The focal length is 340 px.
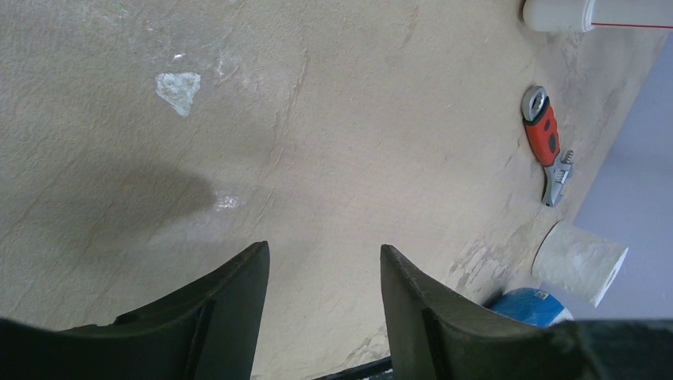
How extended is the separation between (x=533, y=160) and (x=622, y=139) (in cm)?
45.2

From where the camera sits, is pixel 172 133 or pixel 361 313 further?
pixel 361 313

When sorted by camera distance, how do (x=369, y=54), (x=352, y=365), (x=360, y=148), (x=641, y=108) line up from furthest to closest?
(x=641, y=108), (x=352, y=365), (x=360, y=148), (x=369, y=54)

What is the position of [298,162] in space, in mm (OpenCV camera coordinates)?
(-21, -15, 186)

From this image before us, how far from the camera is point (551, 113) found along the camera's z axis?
35.3 cm

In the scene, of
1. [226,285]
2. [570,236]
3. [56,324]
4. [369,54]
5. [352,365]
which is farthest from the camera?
[570,236]

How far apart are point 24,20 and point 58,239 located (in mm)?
74

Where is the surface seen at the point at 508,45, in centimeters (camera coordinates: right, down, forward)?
(14.2, -11.9, 27.9)

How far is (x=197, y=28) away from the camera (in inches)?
5.17

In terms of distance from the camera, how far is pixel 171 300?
8.4cm

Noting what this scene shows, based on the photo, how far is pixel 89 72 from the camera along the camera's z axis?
11.5 centimetres

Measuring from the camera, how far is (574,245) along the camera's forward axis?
54.8cm

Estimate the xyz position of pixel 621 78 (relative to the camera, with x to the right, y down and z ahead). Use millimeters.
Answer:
(448, -176, 527)

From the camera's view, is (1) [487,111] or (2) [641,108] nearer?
(1) [487,111]

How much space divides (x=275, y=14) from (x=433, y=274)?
0.938 feet

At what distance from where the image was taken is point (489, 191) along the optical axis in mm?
359

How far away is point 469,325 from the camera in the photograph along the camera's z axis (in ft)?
0.207

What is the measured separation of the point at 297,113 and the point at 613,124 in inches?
26.34

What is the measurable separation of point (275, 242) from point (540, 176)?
0.398m

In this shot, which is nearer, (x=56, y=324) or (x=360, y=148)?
(x=56, y=324)

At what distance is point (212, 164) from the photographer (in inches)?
6.12

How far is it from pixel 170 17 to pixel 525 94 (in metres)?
0.323

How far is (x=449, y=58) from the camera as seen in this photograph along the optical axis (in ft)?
0.773
